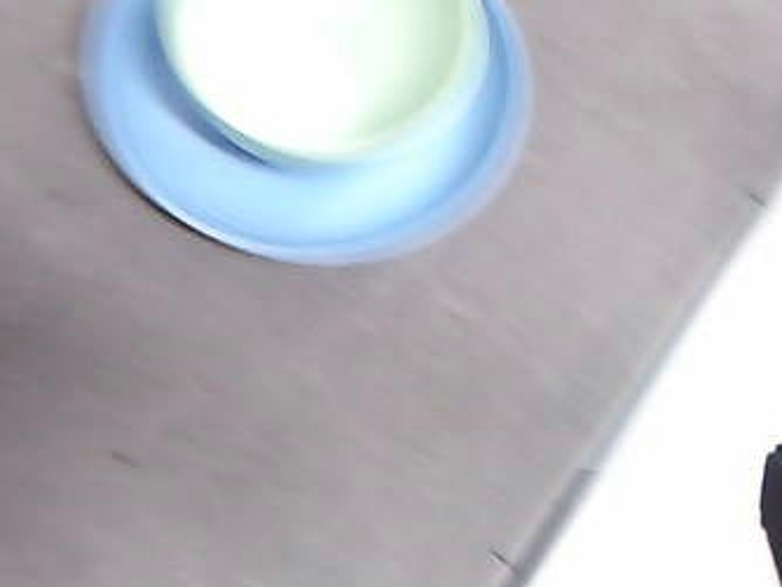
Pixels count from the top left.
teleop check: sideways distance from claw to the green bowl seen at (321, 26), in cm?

left 2.7

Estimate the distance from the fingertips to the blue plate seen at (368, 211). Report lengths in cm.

36.8

